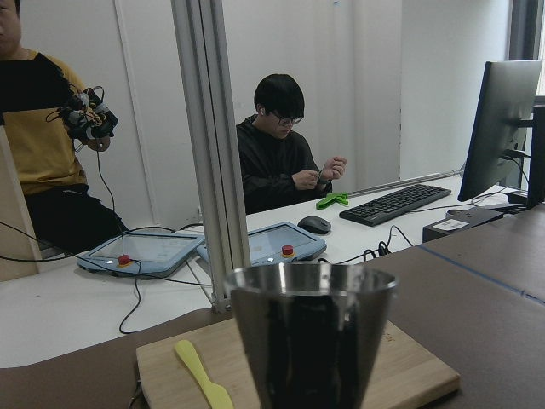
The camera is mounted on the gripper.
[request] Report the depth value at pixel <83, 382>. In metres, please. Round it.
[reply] 0.5 metres
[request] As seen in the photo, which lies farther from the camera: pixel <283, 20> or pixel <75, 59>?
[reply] Pixel <283, 20>
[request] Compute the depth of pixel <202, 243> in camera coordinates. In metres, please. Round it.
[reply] 1.1 metres
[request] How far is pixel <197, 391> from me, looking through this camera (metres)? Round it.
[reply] 0.4 metres
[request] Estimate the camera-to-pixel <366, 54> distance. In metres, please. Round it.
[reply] 2.4 metres
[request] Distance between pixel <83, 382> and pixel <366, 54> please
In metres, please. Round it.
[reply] 2.4 metres
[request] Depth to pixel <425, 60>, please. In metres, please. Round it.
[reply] 2.3 metres
